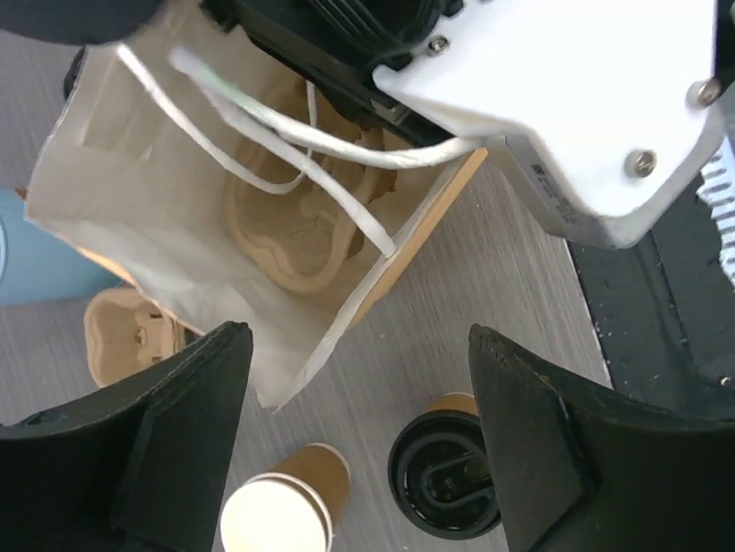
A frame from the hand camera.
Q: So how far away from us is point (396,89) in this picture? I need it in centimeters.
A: around 11.4 cm
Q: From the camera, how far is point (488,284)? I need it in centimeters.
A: around 38.9 cm
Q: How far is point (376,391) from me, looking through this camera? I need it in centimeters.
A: around 42.3 cm
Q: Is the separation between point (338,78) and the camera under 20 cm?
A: yes
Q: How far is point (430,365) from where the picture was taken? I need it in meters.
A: around 0.407 m
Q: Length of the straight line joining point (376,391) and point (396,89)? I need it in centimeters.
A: around 34.5 cm
